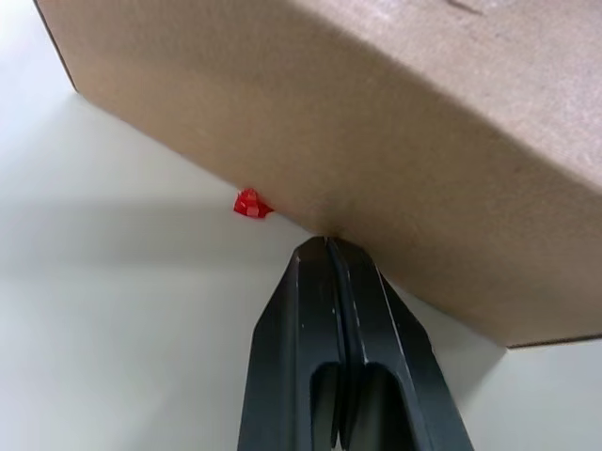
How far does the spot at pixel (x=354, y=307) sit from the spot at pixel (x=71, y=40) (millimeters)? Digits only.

92

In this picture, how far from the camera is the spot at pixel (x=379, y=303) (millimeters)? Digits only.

65

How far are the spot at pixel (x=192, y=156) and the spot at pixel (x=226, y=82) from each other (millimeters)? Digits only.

41

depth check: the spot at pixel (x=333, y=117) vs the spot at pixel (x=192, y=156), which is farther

spot at pixel (x=192, y=156)

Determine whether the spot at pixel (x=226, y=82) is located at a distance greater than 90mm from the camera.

no

